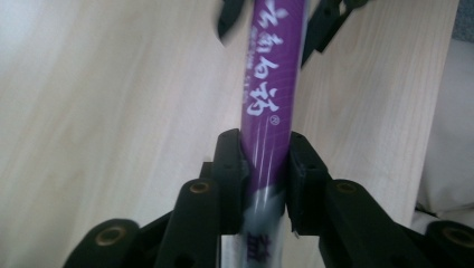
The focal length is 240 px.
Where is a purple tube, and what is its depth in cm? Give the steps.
Position in the image: (278, 20)
Endpoints: (241, 130), (289, 135)
Span in pixels = sqrt((289 - 241)**2 + (135 - 130)**2) = 48 px
True span ~ 1.7 cm
Depth = focal length * true span / span in pixels = 240 * 1.7 / 48 = 8.5 cm
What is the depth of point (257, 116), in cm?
8.3
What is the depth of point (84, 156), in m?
0.181
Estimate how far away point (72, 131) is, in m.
0.183
